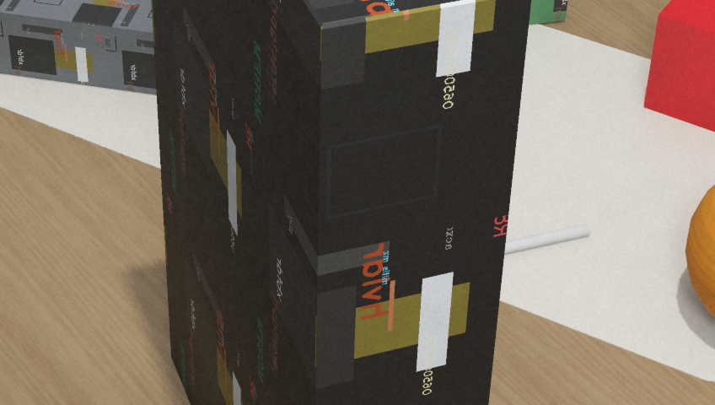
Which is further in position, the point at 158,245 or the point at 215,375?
the point at 158,245

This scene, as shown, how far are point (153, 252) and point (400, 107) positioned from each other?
358 millimetres

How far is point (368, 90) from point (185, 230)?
0.715 feet

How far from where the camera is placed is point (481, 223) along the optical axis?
19.40 inches

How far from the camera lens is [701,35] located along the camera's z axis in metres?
0.854

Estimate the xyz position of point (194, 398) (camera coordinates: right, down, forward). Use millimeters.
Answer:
(-67, 81, 706)

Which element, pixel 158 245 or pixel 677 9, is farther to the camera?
pixel 677 9

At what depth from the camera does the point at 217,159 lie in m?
0.574

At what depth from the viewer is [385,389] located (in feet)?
1.710

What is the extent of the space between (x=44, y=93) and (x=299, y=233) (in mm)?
430

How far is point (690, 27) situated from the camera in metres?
0.855

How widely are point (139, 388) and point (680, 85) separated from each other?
0.329 m

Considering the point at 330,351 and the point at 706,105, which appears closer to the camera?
the point at 330,351

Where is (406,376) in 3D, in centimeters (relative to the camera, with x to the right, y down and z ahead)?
(1.5, 5.3, 52.1)

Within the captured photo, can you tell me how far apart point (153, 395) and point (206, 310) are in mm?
93

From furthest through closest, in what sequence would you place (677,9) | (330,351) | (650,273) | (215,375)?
(677,9) > (650,273) > (215,375) > (330,351)

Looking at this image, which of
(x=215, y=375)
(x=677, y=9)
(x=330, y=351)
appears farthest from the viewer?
(x=677, y=9)

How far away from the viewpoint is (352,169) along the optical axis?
1.519 ft

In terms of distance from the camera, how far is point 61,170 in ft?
2.760

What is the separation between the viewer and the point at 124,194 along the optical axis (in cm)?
82.8

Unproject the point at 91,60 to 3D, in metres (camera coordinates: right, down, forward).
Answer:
(-0.138, -0.074, 0.886)

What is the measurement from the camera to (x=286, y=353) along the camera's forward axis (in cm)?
53.6

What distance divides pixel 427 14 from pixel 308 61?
0.111 ft
